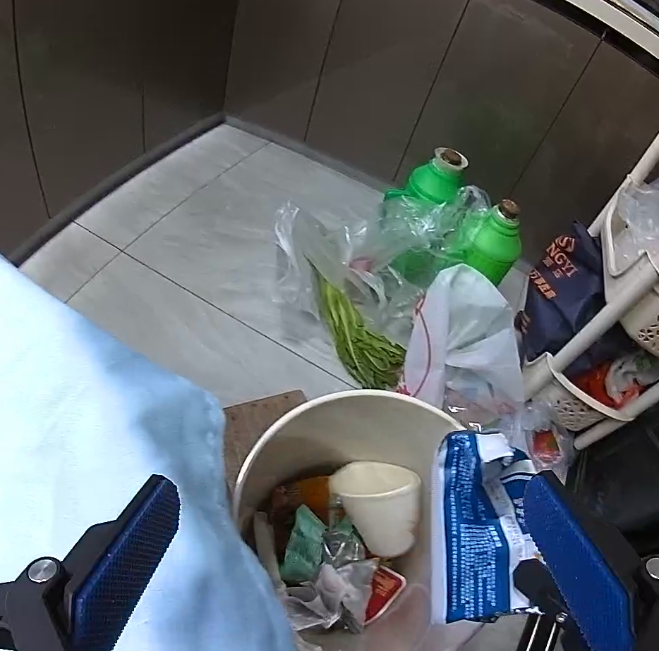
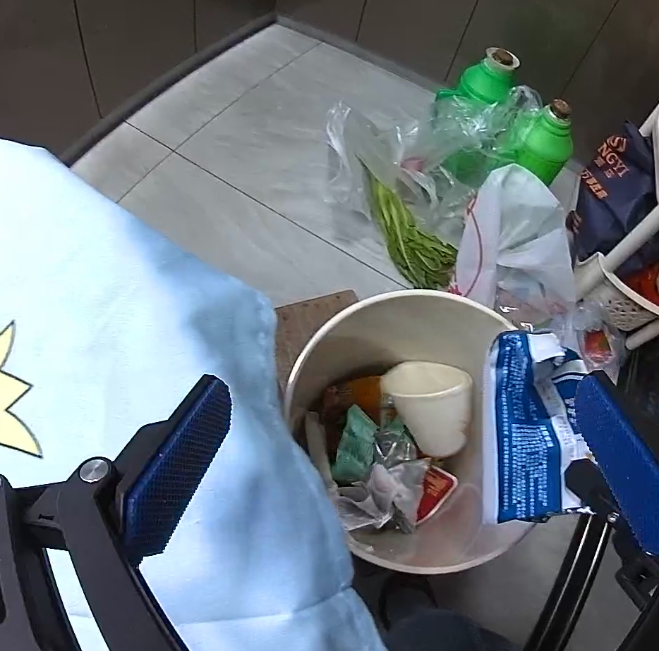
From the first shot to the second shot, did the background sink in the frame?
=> no
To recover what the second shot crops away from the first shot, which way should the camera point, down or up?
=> up
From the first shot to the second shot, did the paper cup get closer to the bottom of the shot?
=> no
